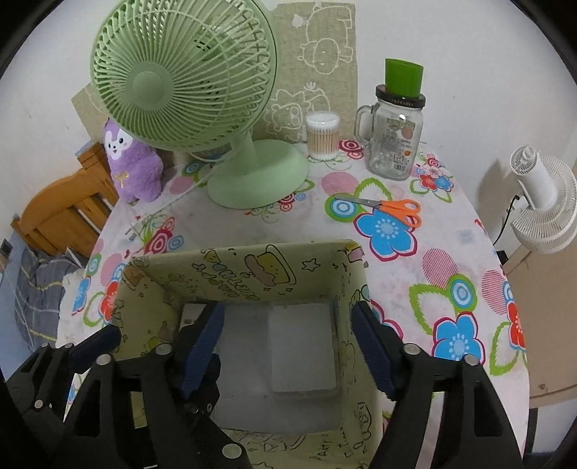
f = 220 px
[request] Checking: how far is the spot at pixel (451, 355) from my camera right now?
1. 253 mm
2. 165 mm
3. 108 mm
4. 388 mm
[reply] 2.
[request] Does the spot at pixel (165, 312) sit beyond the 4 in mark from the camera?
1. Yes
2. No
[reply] 1.
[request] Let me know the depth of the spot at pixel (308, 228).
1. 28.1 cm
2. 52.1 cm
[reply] 1.
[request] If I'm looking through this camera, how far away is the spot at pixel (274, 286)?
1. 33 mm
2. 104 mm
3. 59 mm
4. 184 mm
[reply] 4.
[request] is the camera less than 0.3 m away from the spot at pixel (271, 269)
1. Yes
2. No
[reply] 1.
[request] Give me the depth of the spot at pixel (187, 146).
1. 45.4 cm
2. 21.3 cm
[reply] 2.
